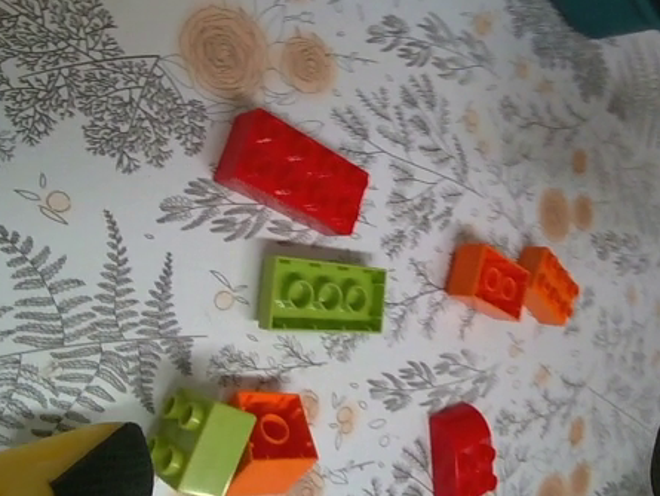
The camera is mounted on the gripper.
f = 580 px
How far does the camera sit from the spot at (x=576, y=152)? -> Around 418 mm.
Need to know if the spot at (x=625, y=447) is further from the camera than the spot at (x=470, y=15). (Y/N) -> Y.
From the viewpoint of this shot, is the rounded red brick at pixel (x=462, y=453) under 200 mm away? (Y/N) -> N.
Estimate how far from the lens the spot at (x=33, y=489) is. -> Around 73 mm.
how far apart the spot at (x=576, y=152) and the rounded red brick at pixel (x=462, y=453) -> Around 241 mm.
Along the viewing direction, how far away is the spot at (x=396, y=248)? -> Around 307 mm.
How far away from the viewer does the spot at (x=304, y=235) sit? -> Around 272 mm.
